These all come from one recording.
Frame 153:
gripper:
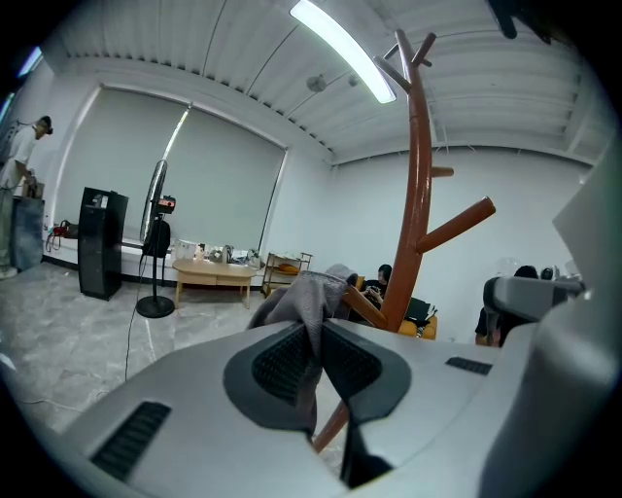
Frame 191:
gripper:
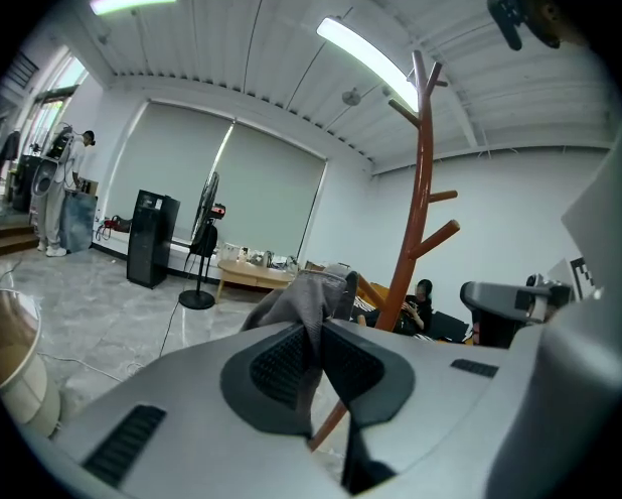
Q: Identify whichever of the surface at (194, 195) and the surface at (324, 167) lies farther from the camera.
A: surface at (324, 167)
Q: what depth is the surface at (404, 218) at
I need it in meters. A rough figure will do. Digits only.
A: 2.2
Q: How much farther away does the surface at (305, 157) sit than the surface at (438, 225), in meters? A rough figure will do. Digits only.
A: 0.8
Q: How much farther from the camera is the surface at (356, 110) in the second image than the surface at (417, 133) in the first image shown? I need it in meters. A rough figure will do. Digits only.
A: 1.4
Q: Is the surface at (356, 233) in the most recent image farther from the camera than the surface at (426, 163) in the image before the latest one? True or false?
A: True
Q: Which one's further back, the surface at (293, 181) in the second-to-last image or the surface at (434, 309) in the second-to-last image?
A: surface at (293, 181) in the second-to-last image
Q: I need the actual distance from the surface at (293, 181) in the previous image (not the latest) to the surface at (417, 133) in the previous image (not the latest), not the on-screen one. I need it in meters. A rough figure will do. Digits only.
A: 2.5
